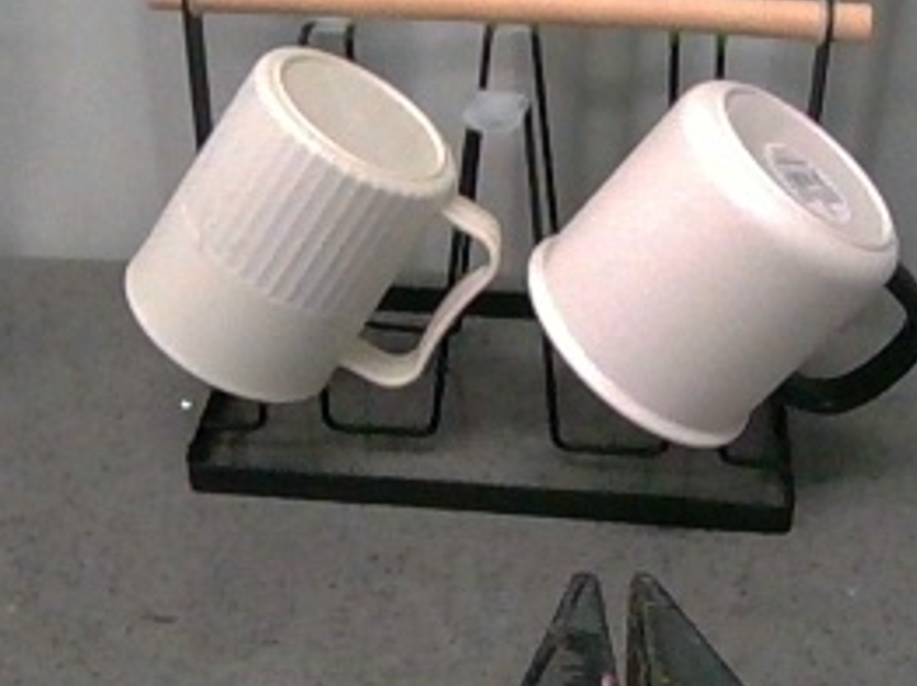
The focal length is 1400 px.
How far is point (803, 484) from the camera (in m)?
0.53
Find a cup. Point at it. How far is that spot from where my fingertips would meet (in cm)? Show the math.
Where the fingertips would meet: at (573, 610), depth ≈ 10.0 cm
Cup: at (316, 183), depth ≈ 42.8 cm
Forward = object depth - fingertip depth = 42.8 - 10.0 = 32.8 cm
Right of the fingertips ≈ -5.3 cm
Down from the fingertips ≈ -5.7 cm
Total distance = √(forward² + right² + down²) = √(32.8² + (-5.3)² + (-5.7)²) = 33.7 cm
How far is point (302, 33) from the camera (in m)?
0.51
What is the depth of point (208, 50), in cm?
52.5
